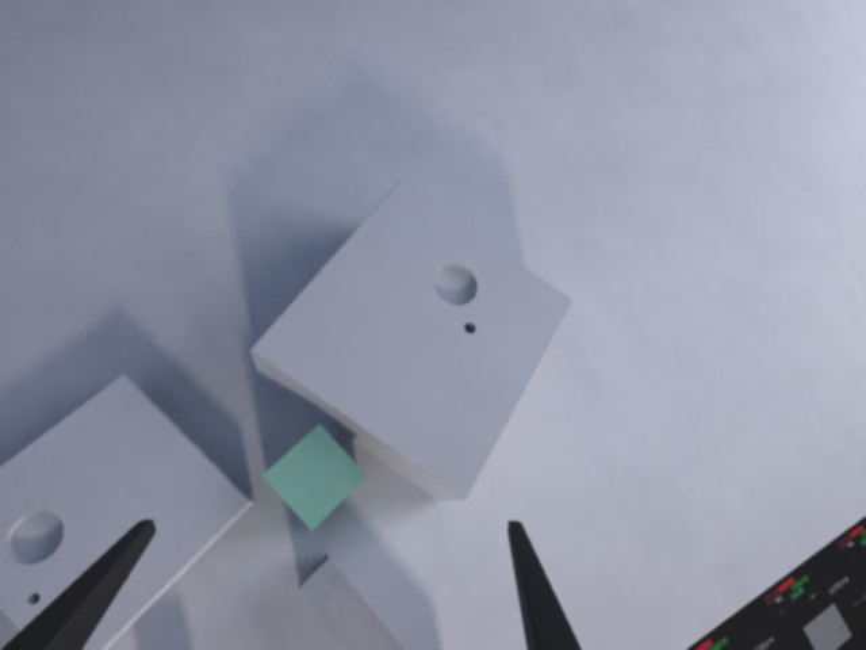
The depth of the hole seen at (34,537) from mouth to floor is 5 mm.
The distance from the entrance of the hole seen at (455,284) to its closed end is 4 mm.
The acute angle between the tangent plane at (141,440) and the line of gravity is 90 deg.
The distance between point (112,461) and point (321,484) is 97 mm.
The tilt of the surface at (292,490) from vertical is 90 deg.
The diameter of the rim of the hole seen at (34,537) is 21 mm.
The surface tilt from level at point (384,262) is 0 deg.
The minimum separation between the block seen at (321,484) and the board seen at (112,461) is 12 mm.
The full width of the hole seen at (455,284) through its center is 26 mm.
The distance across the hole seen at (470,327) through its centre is 6 mm.
